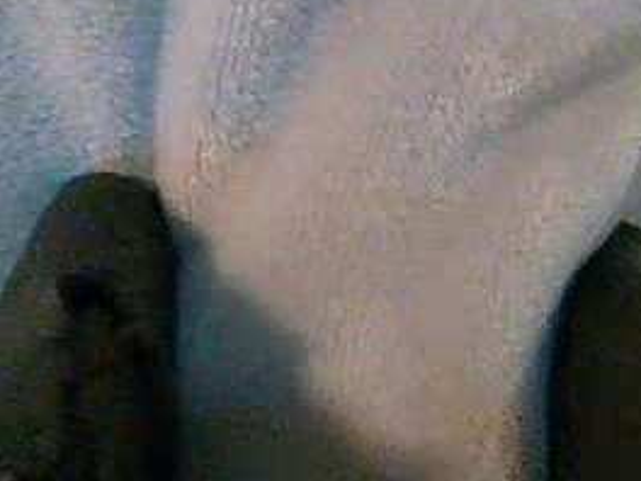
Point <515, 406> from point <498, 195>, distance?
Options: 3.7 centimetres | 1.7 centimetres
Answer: 1.7 centimetres
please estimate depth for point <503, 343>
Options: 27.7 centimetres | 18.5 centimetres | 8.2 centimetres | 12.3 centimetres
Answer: 8.2 centimetres
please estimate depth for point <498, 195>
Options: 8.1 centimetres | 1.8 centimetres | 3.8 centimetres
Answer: 8.1 centimetres
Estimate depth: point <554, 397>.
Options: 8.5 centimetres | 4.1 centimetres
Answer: 8.5 centimetres
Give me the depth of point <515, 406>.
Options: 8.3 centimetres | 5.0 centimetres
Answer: 8.3 centimetres
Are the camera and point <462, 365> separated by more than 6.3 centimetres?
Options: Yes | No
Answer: Yes
